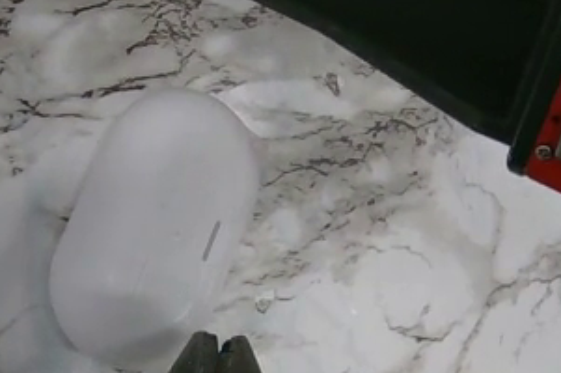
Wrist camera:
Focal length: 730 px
**Does the cream charging case @ <168, 189> surpass 2 inches in width?**
no

**The cream charging case @ <168, 189> — how long is it?**
2.6 inches

**From the camera, how far is the cream charging case @ <168, 189>?**
6.4 inches

